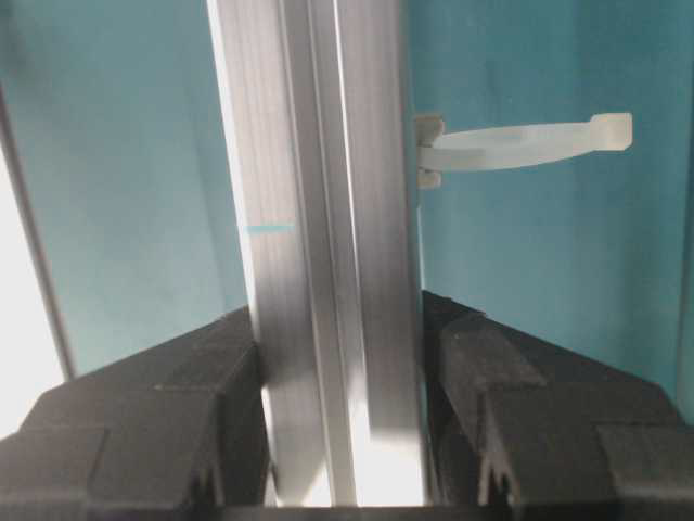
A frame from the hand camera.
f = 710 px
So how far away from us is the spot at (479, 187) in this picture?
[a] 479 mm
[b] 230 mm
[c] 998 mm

a

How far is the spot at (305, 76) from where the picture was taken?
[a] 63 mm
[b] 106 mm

b

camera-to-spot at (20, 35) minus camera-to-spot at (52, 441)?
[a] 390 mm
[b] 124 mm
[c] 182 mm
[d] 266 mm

a

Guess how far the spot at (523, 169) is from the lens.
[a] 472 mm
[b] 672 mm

a

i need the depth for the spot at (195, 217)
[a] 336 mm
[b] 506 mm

b

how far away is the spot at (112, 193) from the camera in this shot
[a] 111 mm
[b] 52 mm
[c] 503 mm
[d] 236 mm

c

